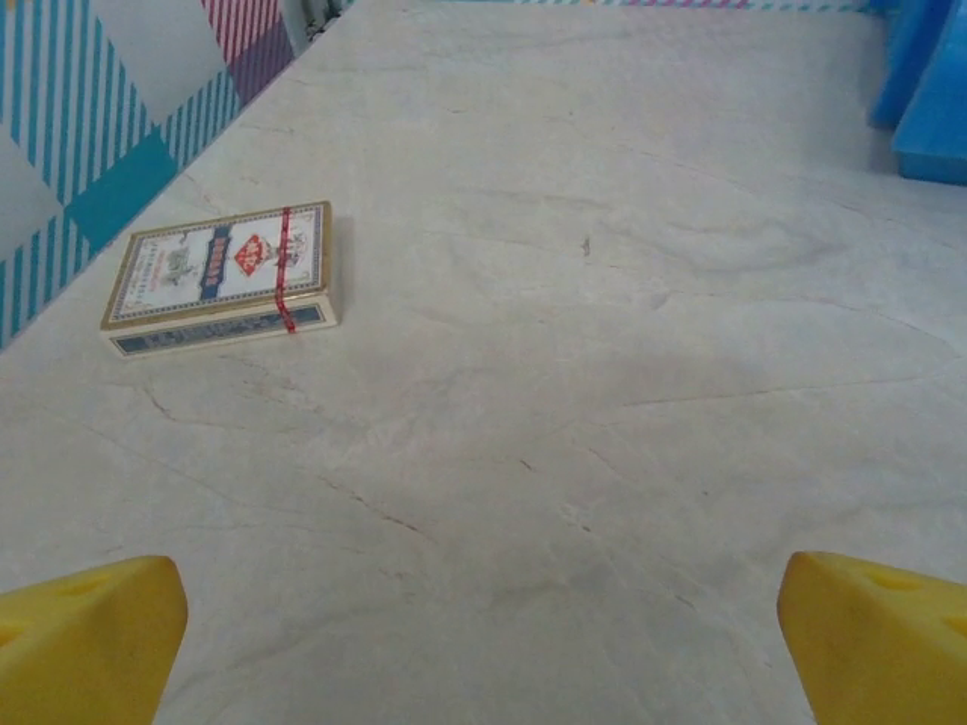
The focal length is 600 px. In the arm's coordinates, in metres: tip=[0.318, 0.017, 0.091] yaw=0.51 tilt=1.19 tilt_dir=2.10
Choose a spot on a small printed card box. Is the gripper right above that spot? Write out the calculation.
Small printed card box: at (250, 275)
Where the gripper would land: (493, 703)
Error right in the image: about -0.090 m
Error up in the image: about 0.146 m
Image right, in the arm's axes = (cos(yaw), sin(yaw)) = (cos(0.51), sin(0.51)) = (0.873, 0.488)
Image up, in the arm's axes = (-sin(yaw), cos(yaw)) = (-0.488, 0.873)
Move = error right * image right + error up * image up = -0.090 * (0.873, 0.488) + 0.146 * (-0.488, 0.873) = (-0.150, 0.084) m
Target = tip + move = (0.318, 0.017) + (-0.150, 0.084) = (0.168, 0.101) m
Length of the move = sqrt((-0.150)^2 + 0.084^2) = 0.172 m
Lined up (within 0.02 m)? 0.172 >= 0.02, so no
